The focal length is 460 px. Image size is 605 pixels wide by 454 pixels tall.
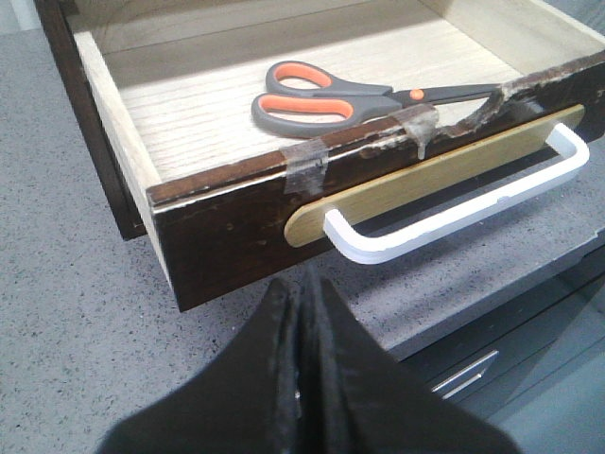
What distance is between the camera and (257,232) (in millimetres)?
208

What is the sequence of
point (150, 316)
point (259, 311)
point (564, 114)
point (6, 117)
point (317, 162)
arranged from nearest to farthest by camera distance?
point (259, 311) → point (317, 162) → point (564, 114) → point (150, 316) → point (6, 117)

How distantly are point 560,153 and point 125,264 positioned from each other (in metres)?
0.319

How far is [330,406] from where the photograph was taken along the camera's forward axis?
7.0 cm

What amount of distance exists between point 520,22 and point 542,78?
15.3cm

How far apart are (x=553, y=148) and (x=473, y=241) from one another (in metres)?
0.135

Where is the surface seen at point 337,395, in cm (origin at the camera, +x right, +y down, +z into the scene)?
(0.5, 2.8, 6.9)

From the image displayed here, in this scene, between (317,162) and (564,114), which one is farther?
(564,114)

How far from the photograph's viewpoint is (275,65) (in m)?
0.336

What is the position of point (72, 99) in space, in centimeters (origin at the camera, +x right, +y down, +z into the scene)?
(-14.7, -6.8, 29.8)

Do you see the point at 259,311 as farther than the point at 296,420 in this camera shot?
Yes

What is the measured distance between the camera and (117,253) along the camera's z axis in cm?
38.3

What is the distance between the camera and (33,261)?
375 mm

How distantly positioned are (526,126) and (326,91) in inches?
5.16

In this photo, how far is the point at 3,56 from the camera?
0.595 metres

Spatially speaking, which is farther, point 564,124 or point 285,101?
point 285,101

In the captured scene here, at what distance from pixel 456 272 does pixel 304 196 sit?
0.723 feet

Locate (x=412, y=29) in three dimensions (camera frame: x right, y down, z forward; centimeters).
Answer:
(9.4, -15.2, 40.2)

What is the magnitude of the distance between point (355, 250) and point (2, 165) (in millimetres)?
405

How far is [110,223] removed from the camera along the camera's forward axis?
40.5cm

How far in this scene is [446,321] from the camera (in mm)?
352

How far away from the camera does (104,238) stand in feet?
1.290

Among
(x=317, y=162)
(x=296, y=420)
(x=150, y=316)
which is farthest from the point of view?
(x=150, y=316)
